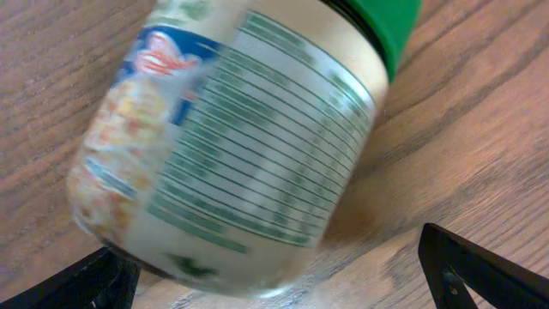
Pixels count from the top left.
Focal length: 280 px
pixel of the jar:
(x=232, y=146)
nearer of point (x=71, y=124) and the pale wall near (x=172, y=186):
not in the image
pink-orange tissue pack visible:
0
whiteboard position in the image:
whiteboard not found
